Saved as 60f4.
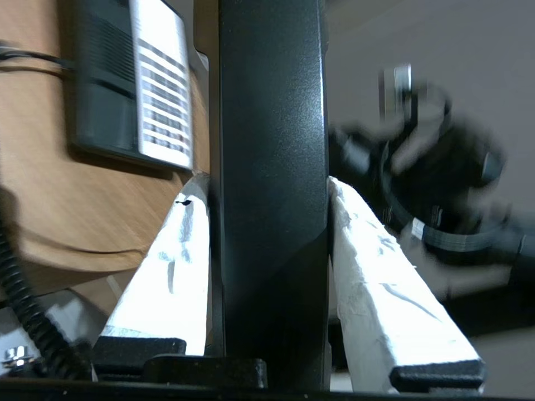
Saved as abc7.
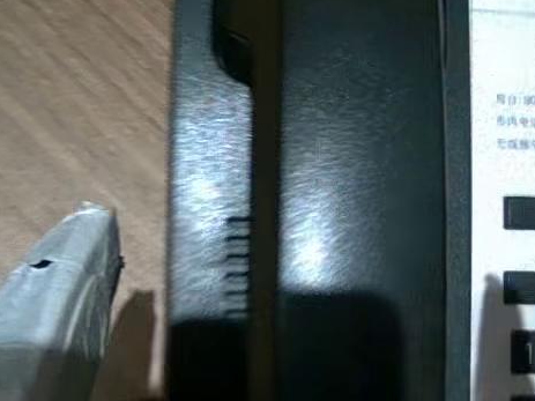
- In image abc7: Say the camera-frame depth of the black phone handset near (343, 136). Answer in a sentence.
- It's 154 mm away.
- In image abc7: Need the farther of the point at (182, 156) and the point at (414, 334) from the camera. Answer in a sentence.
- The point at (182, 156) is the more distant one.
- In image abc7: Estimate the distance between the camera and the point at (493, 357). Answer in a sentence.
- That's 182 mm.
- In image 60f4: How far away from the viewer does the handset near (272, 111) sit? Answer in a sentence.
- The camera is 98 mm from the handset near (272, 111).
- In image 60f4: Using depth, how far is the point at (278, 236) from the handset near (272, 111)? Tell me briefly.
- Close to 33 mm.
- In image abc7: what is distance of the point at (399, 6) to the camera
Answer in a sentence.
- It's 163 mm away.
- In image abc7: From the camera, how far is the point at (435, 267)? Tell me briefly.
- Depth: 152 mm.
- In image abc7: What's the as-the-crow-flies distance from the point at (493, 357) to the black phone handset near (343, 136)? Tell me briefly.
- Roughly 71 mm in a straight line.
